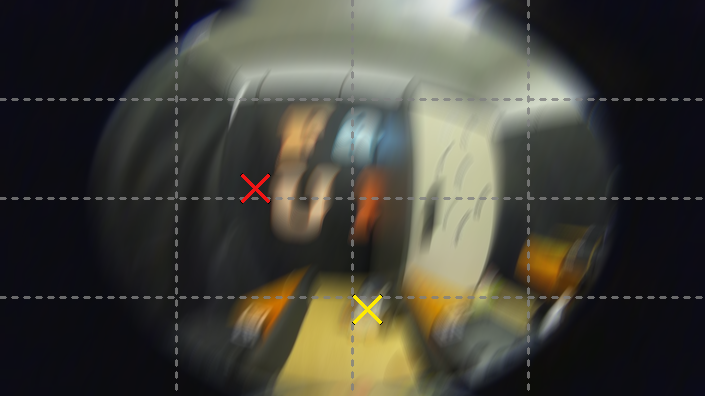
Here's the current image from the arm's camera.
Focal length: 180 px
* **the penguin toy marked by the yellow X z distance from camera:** 51 centimeters
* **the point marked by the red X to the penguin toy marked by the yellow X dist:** 86 centimeters
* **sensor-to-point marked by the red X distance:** 87 centimeters
